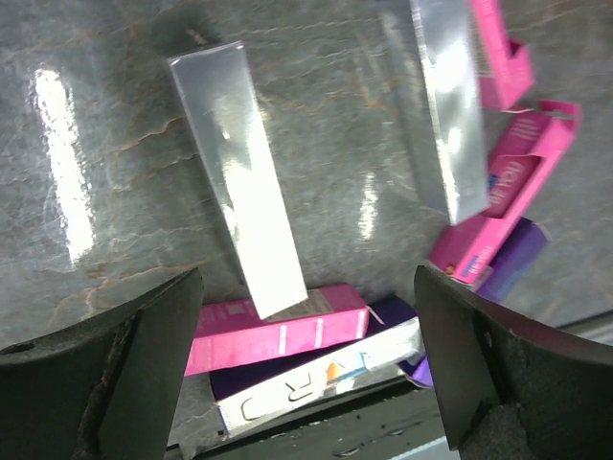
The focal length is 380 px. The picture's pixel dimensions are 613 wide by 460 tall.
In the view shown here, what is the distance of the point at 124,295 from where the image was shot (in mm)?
259

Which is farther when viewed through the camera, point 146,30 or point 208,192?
point 208,192

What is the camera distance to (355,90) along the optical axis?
10.48 inches

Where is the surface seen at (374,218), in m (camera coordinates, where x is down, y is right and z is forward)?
(-0.011, 0.053, 0.321)

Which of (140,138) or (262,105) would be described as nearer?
(140,138)

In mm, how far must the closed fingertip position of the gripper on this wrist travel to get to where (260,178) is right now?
86

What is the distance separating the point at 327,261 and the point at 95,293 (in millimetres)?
173

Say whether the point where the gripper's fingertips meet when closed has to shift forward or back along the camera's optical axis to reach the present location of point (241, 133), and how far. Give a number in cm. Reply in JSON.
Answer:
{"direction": "forward", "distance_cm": 5.1}

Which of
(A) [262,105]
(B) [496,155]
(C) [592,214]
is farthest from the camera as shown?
(C) [592,214]

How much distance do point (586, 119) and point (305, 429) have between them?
0.438 meters

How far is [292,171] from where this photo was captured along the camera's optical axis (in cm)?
27.2

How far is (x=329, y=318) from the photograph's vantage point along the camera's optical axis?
294mm

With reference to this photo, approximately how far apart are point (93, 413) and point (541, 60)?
39.7 centimetres

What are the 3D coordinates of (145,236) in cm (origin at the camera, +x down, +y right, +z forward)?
(0.3, -11.1, 24.8)

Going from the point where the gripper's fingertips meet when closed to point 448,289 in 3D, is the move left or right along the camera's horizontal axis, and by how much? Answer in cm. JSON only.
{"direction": "right", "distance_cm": 4.4}

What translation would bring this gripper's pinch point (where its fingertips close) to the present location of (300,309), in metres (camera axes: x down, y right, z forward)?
(0.042, -0.007, 0.144)

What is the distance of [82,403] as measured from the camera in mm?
73

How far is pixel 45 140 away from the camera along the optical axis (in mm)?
204

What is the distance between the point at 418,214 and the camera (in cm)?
34.0

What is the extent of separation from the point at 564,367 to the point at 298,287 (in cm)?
20.6

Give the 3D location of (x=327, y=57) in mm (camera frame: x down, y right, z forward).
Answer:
(-115, 10, 249)

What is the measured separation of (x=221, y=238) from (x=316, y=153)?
0.302 ft

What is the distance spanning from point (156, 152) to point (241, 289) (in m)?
0.121

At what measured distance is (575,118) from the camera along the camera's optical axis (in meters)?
0.315

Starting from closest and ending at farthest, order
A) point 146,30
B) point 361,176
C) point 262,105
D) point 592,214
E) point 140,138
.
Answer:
point 146,30
point 140,138
point 262,105
point 361,176
point 592,214

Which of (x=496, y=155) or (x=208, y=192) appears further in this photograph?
(x=496, y=155)

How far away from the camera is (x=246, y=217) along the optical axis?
220mm
